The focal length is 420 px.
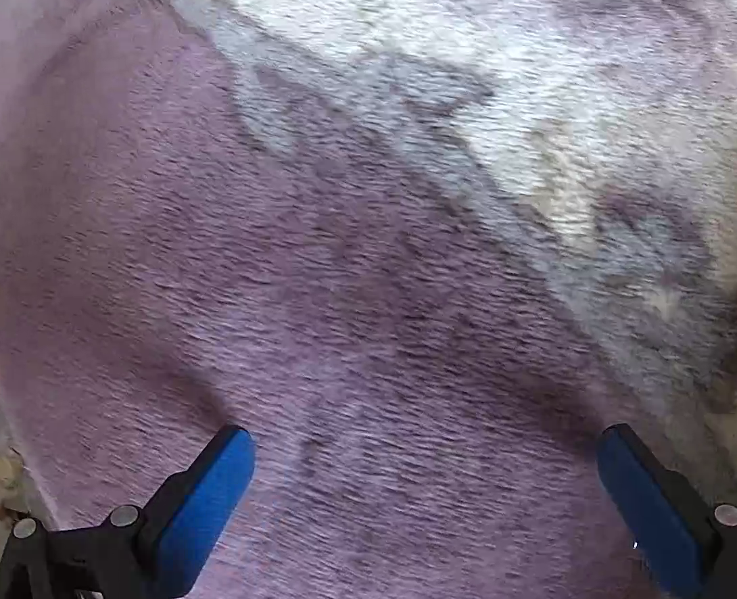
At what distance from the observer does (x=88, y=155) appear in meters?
0.156

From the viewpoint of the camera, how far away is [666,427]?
0.368ft

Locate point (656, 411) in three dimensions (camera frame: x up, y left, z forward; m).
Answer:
(-0.039, -0.097, 0.114)

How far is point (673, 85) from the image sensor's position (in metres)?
0.122

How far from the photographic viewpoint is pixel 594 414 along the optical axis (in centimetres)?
11.9

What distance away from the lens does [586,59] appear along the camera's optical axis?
0.422 feet

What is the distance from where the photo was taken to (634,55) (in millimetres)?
126

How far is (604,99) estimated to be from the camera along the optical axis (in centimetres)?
12.6

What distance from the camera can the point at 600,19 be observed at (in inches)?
5.09

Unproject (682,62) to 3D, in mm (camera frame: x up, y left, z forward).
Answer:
(107, -134, 121)

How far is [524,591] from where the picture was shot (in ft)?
0.381
